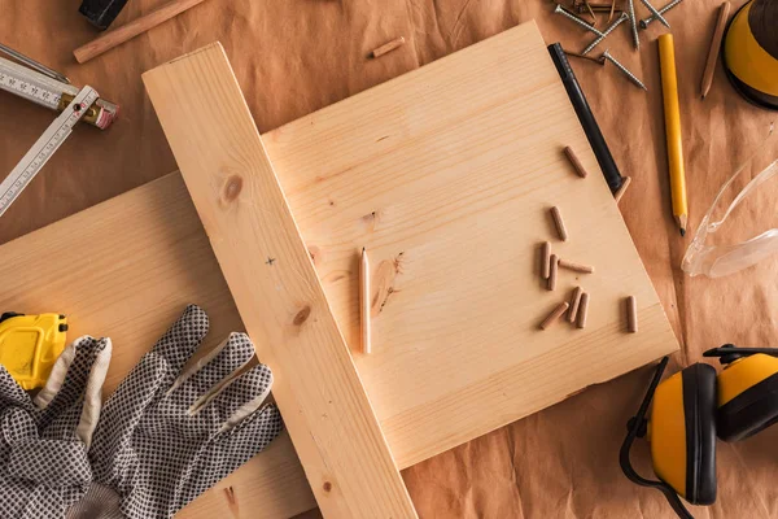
- Planning a pinch grasp on the pencil near (672, 127): how wide is it?
- About 0.4 inches
- How long is it, the pencil near (672, 127)?
- About 6.9 inches
- Quick one: depth of the ear muff cup near (700, 432)?
- About 30.3 inches
- In the actual world, the pencil near (672, 127) is how far from the ear muff cup near (700, 432)?
- About 10.7 inches
- How much does the ear muff cup near (700, 432) measure along its longest side?
- About 4.3 inches
